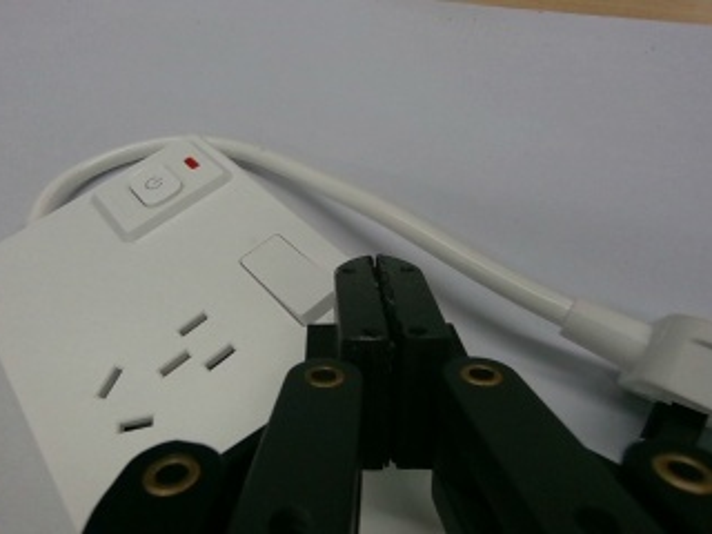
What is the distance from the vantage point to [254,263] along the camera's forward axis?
5.04 inches

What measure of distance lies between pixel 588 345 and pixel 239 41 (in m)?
0.230

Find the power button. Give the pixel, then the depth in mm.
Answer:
[152, 188], 147 mm

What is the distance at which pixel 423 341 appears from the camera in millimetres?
78

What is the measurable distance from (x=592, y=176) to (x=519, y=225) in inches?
1.44

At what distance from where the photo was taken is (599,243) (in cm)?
15.7

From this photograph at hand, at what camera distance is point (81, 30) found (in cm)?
28.1

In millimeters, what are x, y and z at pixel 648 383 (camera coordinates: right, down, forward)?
(60, 24, 102)

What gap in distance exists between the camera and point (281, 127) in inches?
8.11

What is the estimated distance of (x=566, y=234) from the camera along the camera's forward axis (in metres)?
0.160

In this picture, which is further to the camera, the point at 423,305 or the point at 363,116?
the point at 363,116

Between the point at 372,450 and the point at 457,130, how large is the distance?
14.9 centimetres

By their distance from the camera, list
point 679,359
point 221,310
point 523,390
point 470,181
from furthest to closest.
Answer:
1. point 470,181
2. point 221,310
3. point 679,359
4. point 523,390

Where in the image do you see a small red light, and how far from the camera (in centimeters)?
[194, 163], 15.4 centimeters

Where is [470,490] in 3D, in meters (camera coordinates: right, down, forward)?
(0.016, 0.031, 0.068)

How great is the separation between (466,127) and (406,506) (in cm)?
14.5

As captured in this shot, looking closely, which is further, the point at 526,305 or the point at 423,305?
the point at 526,305

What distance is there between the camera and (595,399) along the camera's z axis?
4.98 inches

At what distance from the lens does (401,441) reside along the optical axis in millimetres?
80
